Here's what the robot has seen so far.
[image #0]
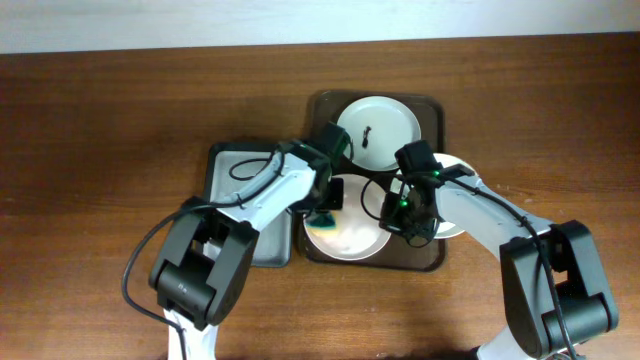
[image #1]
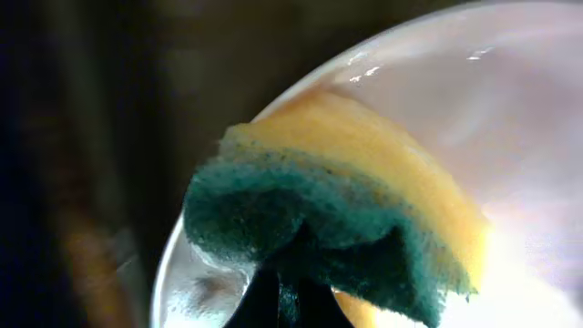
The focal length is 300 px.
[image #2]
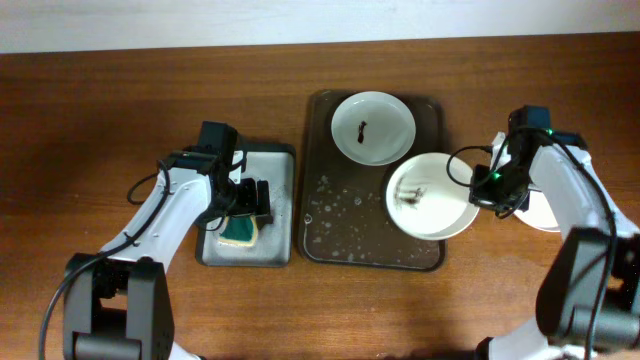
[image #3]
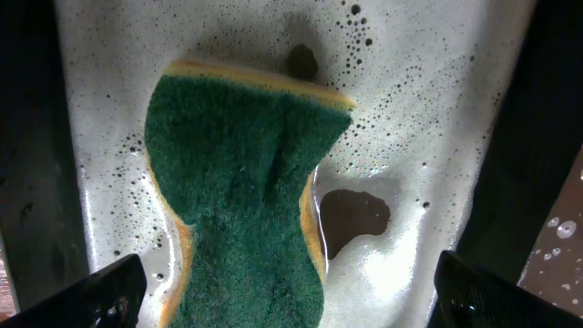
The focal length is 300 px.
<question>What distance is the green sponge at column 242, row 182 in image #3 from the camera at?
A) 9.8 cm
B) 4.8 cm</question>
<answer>A) 9.8 cm</answer>
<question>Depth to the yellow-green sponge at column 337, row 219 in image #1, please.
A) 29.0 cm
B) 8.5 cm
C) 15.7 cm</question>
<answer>B) 8.5 cm</answer>
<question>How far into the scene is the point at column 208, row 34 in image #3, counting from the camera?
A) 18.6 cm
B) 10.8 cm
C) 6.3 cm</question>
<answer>B) 10.8 cm</answer>
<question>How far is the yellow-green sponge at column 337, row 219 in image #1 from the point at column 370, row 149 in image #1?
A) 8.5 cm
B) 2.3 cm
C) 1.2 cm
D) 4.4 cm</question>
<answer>B) 2.3 cm</answer>
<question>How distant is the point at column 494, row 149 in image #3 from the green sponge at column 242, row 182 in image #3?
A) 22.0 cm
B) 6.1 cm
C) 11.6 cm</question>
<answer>C) 11.6 cm</answer>
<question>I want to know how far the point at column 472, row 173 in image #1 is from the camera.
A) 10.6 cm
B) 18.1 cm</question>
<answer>A) 10.6 cm</answer>
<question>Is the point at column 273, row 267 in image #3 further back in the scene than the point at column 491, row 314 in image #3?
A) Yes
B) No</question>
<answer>A) Yes</answer>
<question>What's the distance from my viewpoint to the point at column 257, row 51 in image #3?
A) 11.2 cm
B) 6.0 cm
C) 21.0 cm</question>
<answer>A) 11.2 cm</answer>
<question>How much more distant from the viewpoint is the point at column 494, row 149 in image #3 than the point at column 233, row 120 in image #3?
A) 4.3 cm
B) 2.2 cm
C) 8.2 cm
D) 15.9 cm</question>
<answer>A) 4.3 cm</answer>
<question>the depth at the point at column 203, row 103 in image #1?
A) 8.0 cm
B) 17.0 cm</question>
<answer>A) 8.0 cm</answer>
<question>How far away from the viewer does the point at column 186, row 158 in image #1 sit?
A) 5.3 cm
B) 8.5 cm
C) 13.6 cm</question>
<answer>B) 8.5 cm</answer>
